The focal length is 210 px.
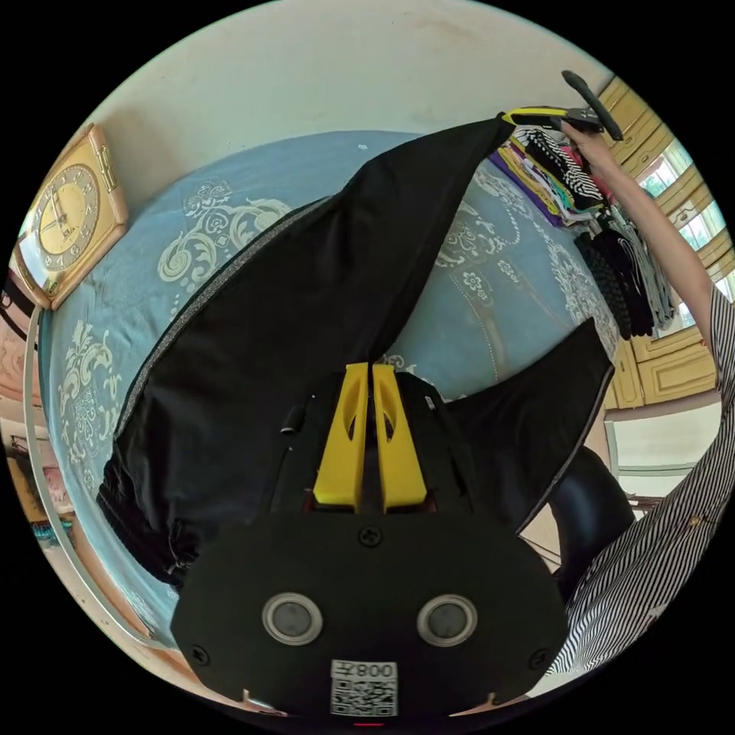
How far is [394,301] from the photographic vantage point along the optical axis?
0.869 ft

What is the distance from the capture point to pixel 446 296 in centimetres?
30.9

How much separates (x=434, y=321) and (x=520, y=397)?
0.613ft

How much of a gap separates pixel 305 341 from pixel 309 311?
0.127ft

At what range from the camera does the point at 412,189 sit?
1.001 feet

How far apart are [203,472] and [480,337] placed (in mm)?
404

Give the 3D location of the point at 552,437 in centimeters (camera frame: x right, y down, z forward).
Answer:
(32.8, 11.4, 29.4)

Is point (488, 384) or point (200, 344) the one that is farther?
point (488, 384)

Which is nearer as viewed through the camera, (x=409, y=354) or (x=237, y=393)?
(x=237, y=393)

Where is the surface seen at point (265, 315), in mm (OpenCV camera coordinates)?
(-120, -67, 220)

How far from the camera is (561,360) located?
0.337 meters

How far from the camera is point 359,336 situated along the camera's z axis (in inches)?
9.83

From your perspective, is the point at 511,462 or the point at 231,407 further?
the point at 511,462

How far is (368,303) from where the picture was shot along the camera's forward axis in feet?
0.857

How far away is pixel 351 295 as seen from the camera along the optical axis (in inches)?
10.18

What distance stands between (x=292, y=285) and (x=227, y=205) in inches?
9.59

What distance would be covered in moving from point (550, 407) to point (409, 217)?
0.415 meters

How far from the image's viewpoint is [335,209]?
27.7 centimetres

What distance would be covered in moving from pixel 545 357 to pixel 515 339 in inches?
3.43

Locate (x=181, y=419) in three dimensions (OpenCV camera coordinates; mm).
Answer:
(-204, 48, 174)

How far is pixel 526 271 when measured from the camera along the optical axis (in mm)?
376
